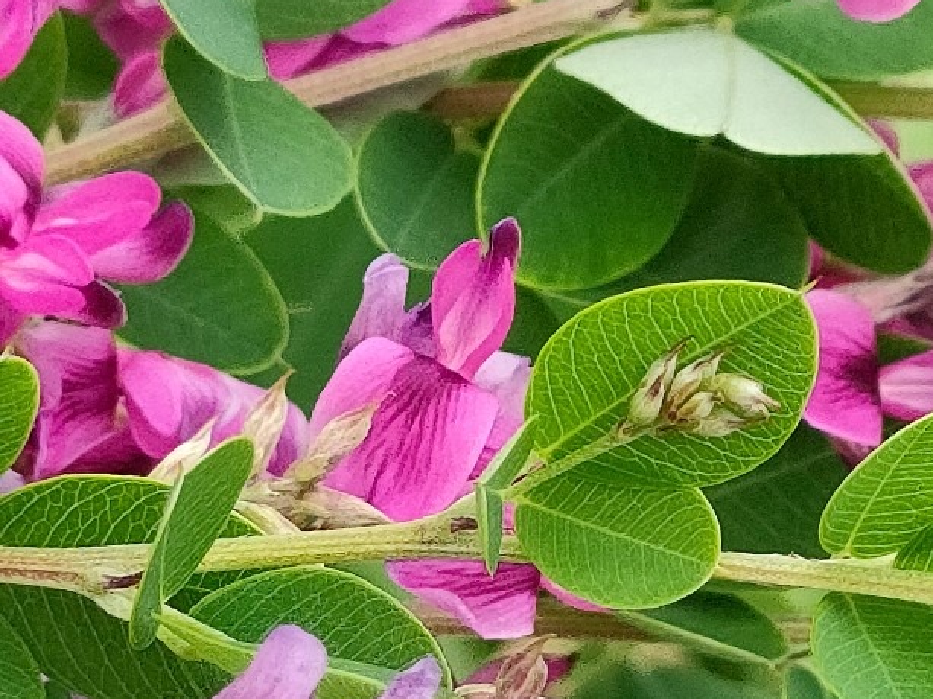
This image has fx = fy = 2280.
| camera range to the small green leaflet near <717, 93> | 10 cm |
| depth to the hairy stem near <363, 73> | 10 cm |
